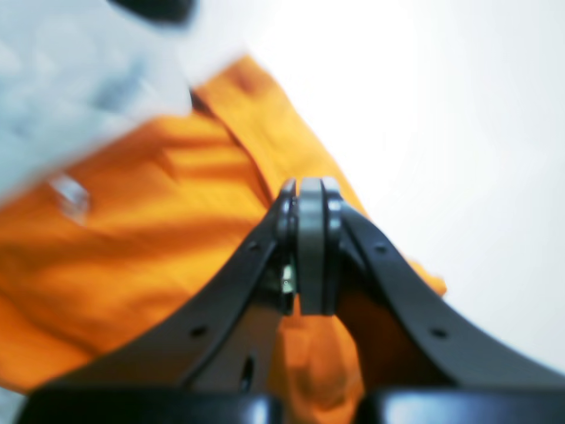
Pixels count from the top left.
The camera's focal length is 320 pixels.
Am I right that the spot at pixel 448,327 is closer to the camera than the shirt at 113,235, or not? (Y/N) Y.
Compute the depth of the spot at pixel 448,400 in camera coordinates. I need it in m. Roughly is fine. About 0.03 m.
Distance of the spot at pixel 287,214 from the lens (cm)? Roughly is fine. About 10 cm.
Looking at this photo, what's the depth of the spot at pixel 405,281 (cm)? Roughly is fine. About 7 cm.
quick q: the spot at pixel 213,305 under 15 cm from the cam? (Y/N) Y.
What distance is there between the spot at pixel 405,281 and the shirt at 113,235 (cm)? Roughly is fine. About 15 cm.
